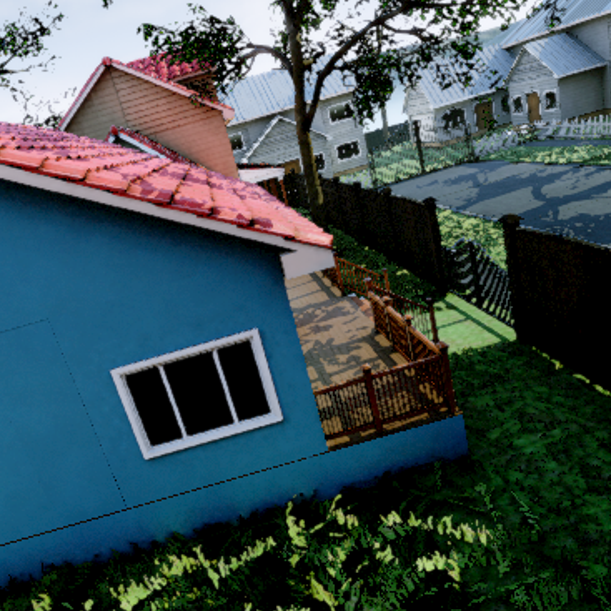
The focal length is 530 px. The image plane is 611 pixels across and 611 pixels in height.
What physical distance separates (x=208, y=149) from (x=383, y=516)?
19127 millimetres

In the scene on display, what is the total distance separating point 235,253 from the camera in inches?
261

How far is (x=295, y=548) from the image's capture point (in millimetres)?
6875

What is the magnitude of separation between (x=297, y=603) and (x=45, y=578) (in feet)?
12.7

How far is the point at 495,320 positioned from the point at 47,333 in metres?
9.72

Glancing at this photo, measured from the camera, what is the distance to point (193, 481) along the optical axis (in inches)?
293

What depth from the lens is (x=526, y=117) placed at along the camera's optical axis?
42.1 m

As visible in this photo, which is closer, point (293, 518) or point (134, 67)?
point (293, 518)

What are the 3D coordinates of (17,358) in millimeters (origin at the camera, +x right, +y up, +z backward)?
(-3718, -687, -6470)

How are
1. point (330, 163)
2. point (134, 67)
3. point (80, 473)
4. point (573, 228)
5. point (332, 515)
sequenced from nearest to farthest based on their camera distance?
point (80, 473)
point (332, 515)
point (573, 228)
point (134, 67)
point (330, 163)

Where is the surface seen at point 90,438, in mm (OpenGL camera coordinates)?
(-2952, -1823, -6961)

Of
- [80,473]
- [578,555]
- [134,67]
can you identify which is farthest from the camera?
[134,67]

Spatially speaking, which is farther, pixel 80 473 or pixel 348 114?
pixel 348 114

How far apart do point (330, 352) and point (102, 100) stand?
17.1 m

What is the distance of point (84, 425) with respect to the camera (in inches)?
271

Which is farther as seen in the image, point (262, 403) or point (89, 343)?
point (262, 403)

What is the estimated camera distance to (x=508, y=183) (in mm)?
26881

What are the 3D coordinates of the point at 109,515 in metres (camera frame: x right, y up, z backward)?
(-2.85, -3.02, -7.34)

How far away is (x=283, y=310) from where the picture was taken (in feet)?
22.9

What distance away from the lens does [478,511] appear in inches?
279

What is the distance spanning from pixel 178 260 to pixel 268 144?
35.4 meters

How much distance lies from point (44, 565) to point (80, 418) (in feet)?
8.15

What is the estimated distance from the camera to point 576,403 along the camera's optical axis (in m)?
8.97
